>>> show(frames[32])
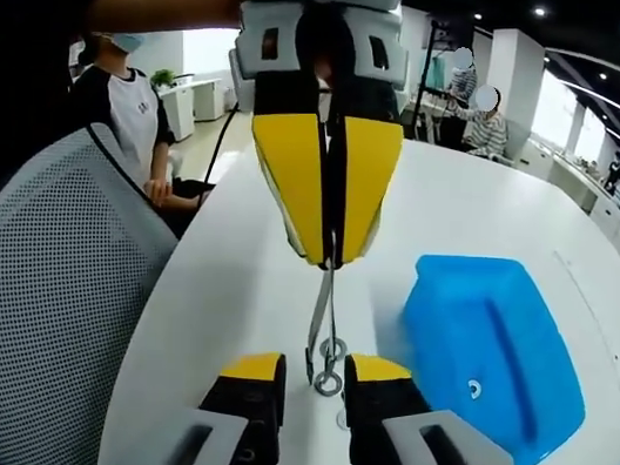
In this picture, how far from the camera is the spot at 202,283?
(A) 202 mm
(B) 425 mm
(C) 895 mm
A
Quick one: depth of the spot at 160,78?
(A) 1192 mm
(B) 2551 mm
B
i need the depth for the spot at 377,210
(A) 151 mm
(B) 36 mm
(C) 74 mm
C
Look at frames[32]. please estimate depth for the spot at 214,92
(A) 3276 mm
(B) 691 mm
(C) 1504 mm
A
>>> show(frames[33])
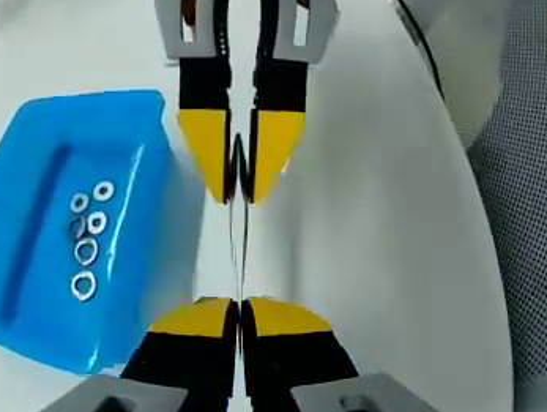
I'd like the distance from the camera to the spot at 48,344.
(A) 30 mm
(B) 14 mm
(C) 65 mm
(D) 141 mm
D
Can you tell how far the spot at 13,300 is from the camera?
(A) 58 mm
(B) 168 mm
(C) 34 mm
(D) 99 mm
B
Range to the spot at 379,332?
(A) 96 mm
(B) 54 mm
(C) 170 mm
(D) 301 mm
C
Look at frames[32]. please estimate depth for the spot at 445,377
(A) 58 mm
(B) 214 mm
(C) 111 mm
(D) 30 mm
C
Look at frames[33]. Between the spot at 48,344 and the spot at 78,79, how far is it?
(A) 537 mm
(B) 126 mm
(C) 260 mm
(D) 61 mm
C
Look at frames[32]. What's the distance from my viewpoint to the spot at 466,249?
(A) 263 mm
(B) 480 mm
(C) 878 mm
A
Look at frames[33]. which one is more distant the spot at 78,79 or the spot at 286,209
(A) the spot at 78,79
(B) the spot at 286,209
A
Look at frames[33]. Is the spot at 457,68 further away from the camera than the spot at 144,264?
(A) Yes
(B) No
A
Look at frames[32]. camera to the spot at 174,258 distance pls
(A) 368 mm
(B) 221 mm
B
